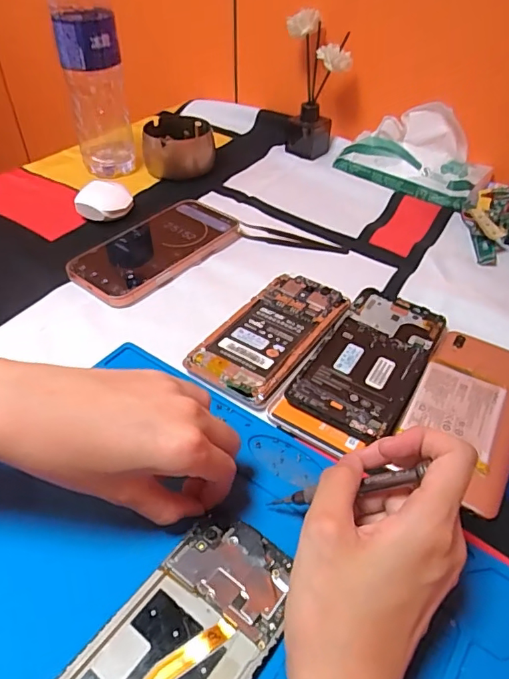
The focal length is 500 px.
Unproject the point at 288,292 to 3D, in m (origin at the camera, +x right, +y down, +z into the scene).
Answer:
(0.029, -0.040, 0.426)

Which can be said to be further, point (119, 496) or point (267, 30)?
point (267, 30)

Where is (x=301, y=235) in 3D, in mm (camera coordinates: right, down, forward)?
(49, -108, 521)

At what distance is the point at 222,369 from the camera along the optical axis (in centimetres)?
36.4

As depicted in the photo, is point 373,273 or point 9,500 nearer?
point 9,500

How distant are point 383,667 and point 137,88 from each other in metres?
0.813

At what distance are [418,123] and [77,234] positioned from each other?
40.1 centimetres

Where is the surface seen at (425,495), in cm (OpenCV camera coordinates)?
(7.2, 6.6, 21.1)

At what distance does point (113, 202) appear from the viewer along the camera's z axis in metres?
0.525

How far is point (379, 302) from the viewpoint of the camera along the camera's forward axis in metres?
0.422

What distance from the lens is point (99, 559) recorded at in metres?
0.272

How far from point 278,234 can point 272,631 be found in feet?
1.229

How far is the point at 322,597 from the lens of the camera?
0.662ft

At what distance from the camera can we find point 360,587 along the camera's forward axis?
7.86 inches

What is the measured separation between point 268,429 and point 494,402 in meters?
0.161

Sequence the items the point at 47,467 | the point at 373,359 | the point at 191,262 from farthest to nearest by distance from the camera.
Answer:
1. the point at 191,262
2. the point at 373,359
3. the point at 47,467

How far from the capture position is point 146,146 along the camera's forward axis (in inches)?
23.64

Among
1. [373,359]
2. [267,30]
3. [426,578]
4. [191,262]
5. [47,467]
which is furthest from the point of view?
[267,30]

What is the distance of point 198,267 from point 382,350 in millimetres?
196

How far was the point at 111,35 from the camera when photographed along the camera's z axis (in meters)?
0.523

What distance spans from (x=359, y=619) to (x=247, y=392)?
0.564ft

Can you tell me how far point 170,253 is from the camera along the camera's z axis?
47.6 centimetres

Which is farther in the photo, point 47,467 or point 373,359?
point 373,359
